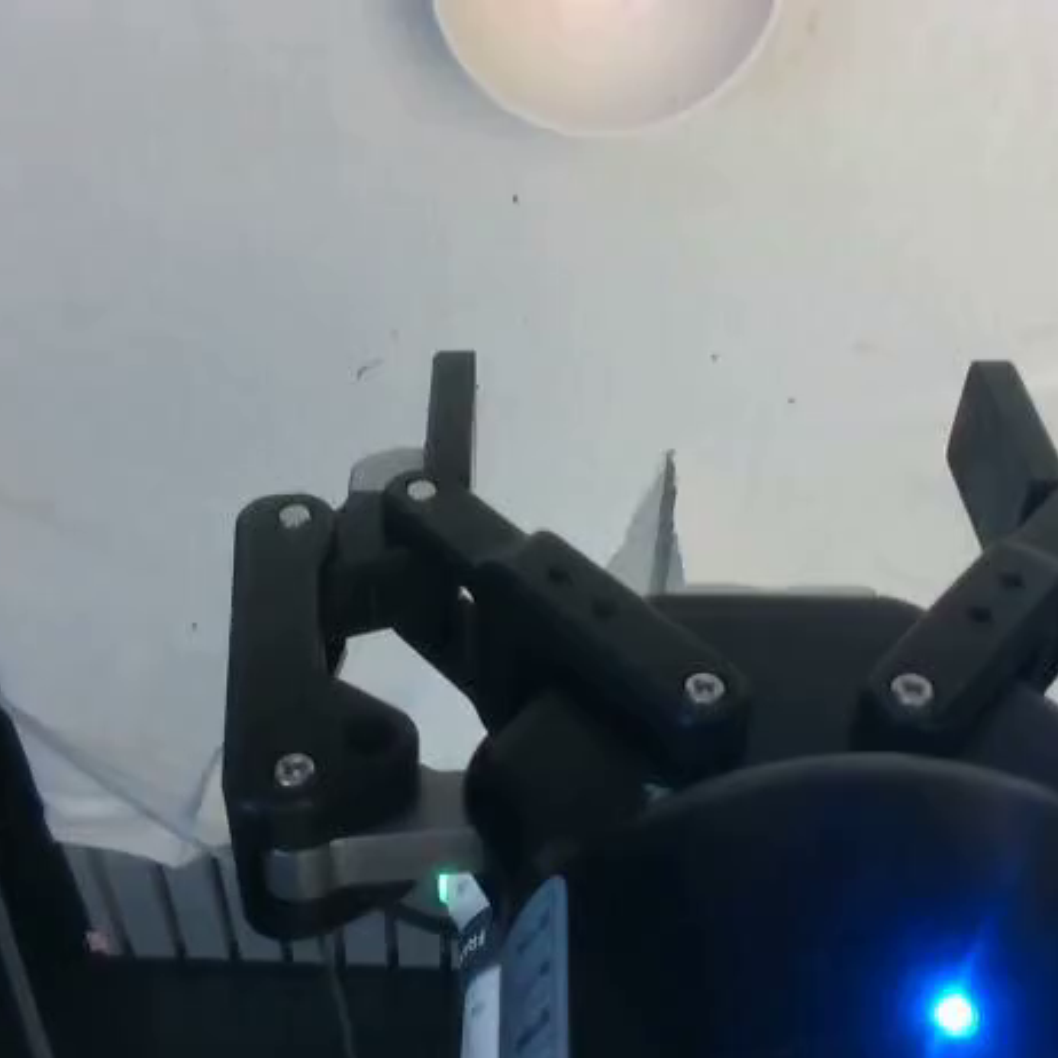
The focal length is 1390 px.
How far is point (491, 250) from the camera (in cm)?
60.2
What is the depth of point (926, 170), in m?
0.57
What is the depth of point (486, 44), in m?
0.49
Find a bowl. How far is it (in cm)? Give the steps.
Pixel: (608, 58)
Endpoints: (461, 67), (745, 67)
Size in the image = 745 - 461 = 284 px
Physical size ~ 9.8 cm
Distance = focal length * physical size / size in the image = 1390 * 9.8 / 284 = 48.0 cm
